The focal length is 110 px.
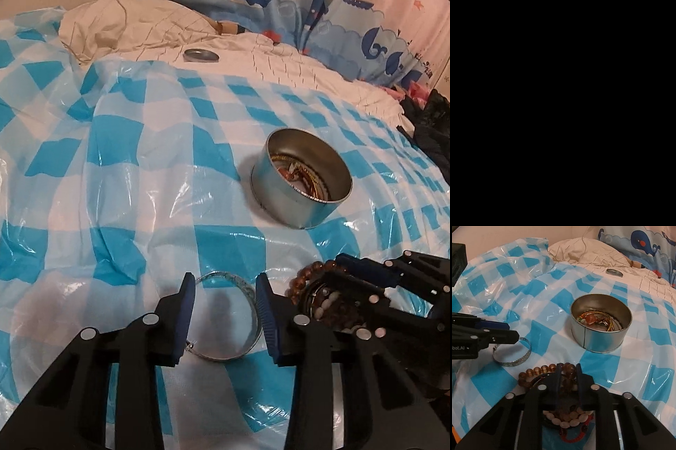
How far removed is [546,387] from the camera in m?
0.076

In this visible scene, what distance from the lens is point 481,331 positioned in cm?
8.0

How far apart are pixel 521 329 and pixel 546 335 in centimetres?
5.4

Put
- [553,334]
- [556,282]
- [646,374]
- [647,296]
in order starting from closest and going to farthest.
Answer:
[646,374] < [553,334] < [556,282] < [647,296]

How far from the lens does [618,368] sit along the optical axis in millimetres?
128

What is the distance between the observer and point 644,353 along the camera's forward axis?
0.131 meters

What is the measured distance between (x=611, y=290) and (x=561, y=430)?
1.199 feet

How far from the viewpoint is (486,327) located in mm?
125

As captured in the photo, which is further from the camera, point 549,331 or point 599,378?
point 549,331

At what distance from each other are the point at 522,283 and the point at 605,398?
1.252 ft

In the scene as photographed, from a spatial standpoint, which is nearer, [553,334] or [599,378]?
[599,378]

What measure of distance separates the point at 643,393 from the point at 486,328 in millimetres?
211

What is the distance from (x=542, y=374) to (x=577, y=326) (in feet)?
0.258

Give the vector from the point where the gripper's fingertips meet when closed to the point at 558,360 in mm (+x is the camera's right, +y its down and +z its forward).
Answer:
(-15, -9, 21)

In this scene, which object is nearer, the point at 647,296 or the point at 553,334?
the point at 553,334

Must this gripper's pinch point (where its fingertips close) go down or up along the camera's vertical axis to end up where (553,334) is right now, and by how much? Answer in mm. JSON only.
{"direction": "up", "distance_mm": 47}

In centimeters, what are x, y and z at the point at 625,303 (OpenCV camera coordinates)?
(16.7, -9.5, 24.2)

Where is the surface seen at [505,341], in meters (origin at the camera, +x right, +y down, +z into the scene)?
(-0.070, 0.004, 0.114)

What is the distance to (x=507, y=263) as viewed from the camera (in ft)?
0.846

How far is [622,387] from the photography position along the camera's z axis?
111 mm

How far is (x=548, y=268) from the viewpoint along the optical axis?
389 mm

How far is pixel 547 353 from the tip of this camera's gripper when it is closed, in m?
0.046

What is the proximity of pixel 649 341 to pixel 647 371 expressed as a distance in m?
0.064

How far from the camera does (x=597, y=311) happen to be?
7.72 inches

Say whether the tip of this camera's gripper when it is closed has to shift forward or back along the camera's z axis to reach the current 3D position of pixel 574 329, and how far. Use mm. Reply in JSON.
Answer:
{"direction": "forward", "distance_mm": 29}

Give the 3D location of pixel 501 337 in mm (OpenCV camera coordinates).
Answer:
(-71, -2, 104)

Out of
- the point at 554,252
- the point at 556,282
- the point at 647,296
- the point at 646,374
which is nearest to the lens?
the point at 646,374
